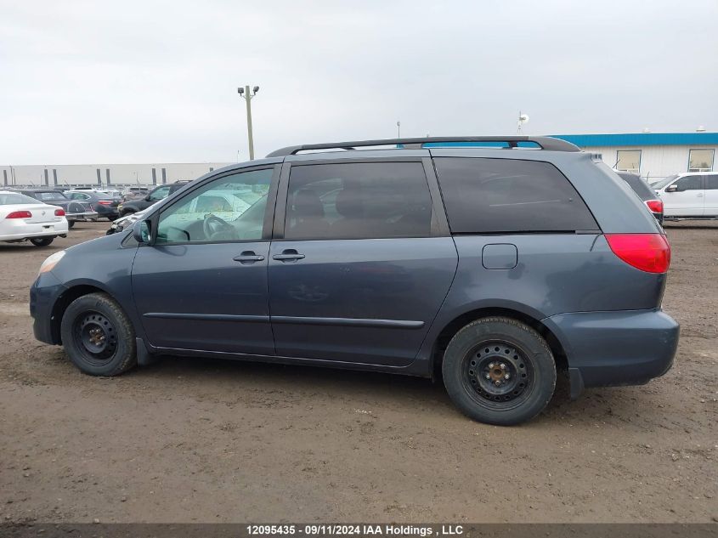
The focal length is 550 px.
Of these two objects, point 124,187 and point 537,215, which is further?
point 124,187

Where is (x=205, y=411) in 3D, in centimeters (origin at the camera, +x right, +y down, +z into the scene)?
(-108, 100, 386)

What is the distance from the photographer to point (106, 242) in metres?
4.50

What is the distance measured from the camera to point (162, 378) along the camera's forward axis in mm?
4523

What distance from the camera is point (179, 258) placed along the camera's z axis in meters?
4.19

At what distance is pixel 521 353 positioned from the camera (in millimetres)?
3500

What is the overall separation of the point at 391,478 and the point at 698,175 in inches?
729

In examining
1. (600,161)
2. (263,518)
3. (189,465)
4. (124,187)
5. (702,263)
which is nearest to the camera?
(263,518)

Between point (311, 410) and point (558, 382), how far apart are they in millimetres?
1989

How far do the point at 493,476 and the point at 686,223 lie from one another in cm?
2095

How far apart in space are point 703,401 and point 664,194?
15.8 metres

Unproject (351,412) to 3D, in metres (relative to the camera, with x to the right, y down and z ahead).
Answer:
(-0.05, 1.00, 3.83)

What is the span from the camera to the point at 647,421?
3664 millimetres

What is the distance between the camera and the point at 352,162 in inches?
155

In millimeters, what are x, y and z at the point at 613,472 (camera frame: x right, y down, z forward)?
(1400, 1124, 3035)

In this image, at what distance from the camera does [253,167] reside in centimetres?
418

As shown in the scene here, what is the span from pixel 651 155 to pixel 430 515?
31.2 metres

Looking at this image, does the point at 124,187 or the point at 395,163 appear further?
the point at 124,187

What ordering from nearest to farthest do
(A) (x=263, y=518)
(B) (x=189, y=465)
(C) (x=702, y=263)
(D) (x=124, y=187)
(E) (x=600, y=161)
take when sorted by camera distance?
(A) (x=263, y=518), (B) (x=189, y=465), (E) (x=600, y=161), (C) (x=702, y=263), (D) (x=124, y=187)

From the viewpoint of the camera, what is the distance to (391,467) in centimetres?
309

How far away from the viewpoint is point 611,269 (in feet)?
10.9

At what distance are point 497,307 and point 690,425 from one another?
4.96ft

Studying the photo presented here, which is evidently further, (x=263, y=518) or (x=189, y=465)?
(x=189, y=465)
